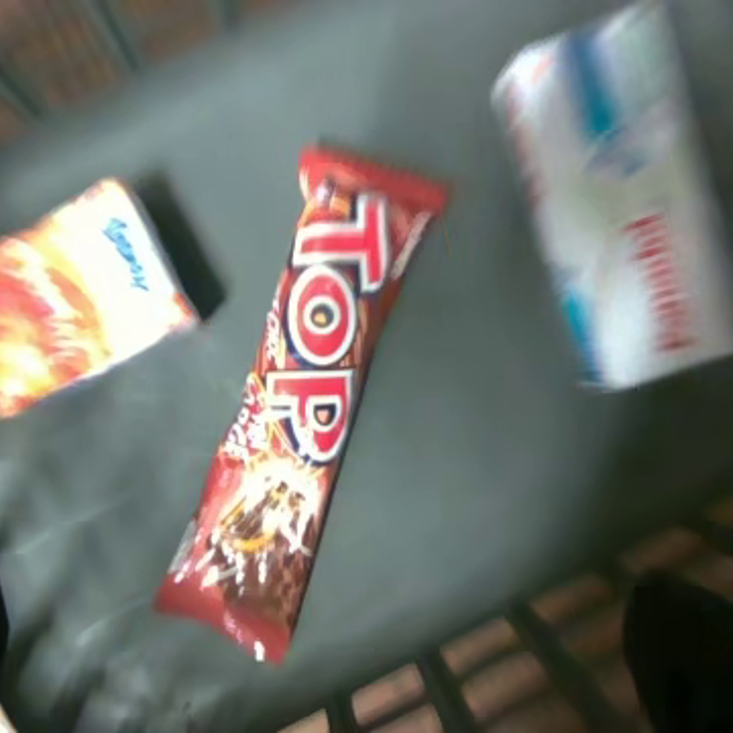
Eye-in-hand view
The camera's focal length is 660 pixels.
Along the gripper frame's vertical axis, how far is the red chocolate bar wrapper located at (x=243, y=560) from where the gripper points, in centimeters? 9.7 cm down
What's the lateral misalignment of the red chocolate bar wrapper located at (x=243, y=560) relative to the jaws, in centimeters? 2.6 cm left
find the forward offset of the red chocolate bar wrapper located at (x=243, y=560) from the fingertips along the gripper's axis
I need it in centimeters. 11.4 cm
